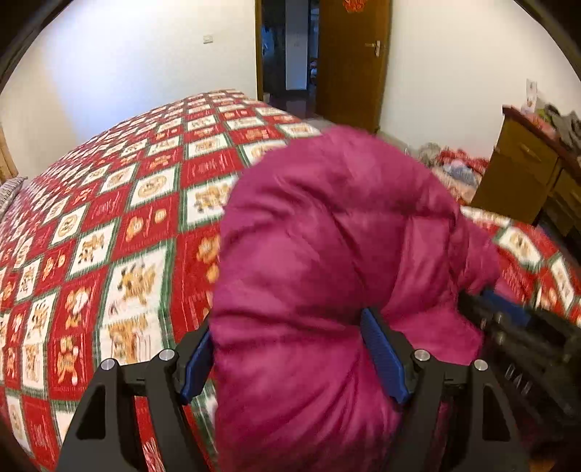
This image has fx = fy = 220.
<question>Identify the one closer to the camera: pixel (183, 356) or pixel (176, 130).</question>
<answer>pixel (183, 356)</answer>
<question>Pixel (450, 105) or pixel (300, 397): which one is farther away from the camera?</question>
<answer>pixel (450, 105)</answer>
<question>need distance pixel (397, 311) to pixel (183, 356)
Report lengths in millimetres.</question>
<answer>100</answer>
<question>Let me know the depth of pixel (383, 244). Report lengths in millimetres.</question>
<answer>102</answer>
